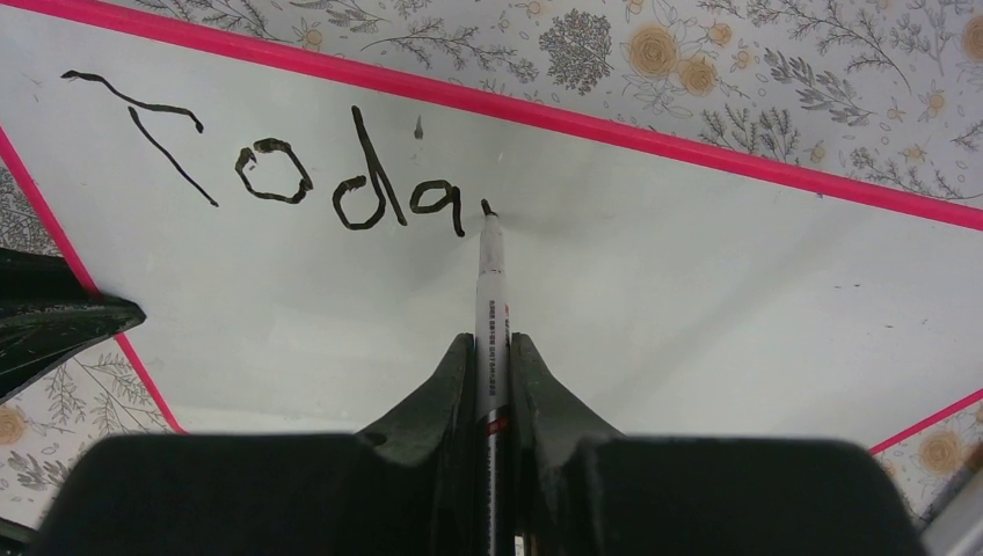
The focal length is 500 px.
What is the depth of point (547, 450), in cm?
6.6
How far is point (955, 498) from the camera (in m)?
0.44
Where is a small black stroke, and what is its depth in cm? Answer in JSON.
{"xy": [438, 184], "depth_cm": 16.8}
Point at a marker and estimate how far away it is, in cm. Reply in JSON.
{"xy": [493, 518], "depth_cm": 9.1}
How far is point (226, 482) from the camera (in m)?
0.03
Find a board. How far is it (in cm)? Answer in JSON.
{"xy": [742, 306], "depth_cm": 19.9}
